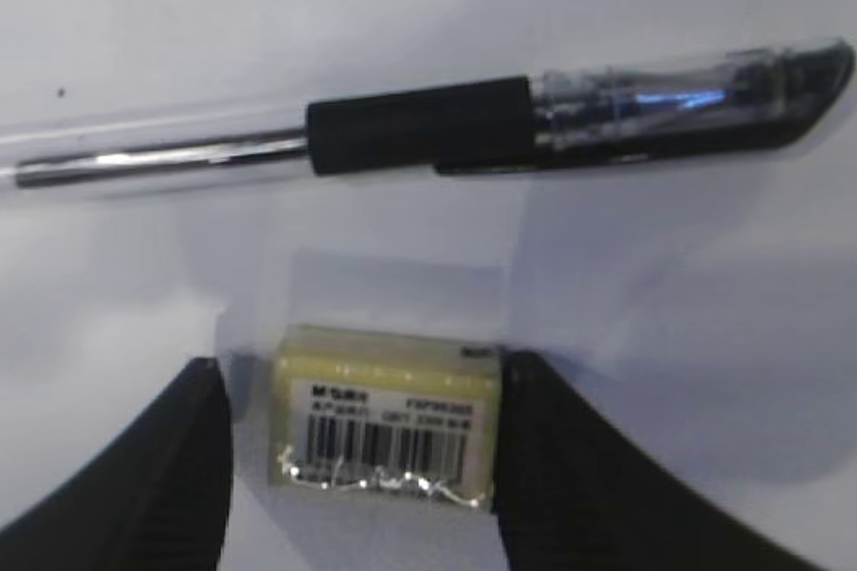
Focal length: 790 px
What does the yellow eraser measure lengthwise in inches? -> 1.2 in
For a 2 in opening, is the yellow eraser narrow enough? -> yep
